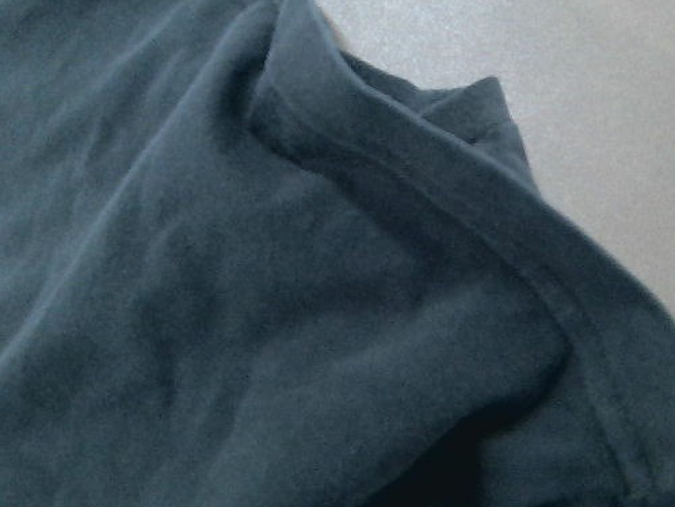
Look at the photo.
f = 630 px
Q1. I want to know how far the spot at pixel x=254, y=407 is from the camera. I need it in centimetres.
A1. Approx. 15.0 centimetres.

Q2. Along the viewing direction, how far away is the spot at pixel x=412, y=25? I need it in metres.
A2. Approx. 0.204 metres.

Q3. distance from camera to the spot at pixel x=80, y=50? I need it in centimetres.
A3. Approx. 21.2 centimetres.

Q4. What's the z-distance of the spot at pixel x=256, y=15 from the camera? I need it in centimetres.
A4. Approx. 17.9 centimetres.

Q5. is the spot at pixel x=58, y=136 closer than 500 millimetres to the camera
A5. Yep.

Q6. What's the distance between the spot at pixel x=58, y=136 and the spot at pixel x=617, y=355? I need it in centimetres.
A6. Approx. 17.8 centimetres.

